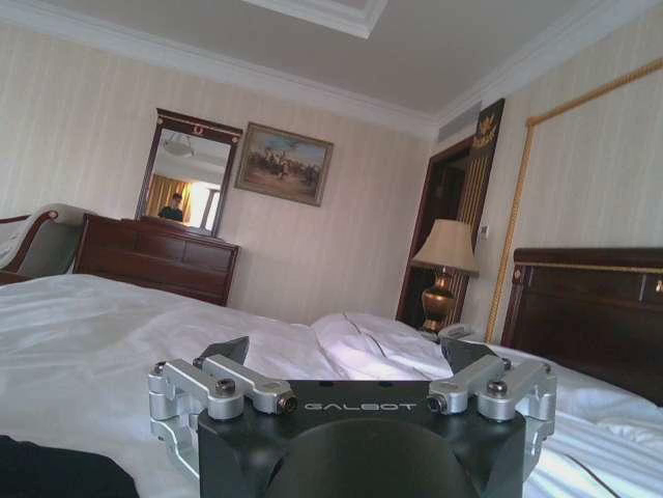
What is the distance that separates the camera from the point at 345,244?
371.9 cm

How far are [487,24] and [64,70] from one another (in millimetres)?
3274

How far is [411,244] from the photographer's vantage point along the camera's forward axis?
377.3 cm

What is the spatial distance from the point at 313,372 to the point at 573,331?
1.286 meters

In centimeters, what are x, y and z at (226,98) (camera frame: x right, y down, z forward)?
(-88.2, -135.0, 354.8)

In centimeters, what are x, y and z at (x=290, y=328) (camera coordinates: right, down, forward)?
(-14.4, 30.5, 161.9)

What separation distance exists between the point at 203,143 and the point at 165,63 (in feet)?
2.493

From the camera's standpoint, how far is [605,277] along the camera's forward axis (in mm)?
1578

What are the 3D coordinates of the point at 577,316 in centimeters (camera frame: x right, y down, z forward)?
(104.1, 27.0, 167.1)

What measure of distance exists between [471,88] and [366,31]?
95.8 cm

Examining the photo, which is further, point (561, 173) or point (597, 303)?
point (561, 173)

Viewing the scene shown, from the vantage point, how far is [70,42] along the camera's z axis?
3.343 metres

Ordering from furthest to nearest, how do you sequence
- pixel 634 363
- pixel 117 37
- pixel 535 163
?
pixel 117 37
pixel 535 163
pixel 634 363

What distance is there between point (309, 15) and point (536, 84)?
1.520 meters

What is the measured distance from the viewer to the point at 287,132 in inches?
142.81

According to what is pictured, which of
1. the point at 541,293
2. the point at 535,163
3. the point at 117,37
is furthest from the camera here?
the point at 117,37

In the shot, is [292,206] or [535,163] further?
[292,206]

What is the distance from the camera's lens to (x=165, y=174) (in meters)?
3.445

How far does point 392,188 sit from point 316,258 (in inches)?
38.08

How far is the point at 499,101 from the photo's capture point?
272.9 centimetres

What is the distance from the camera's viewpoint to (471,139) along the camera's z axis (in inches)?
120.06

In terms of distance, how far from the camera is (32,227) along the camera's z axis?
2667mm

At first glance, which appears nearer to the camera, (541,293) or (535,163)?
(541,293)
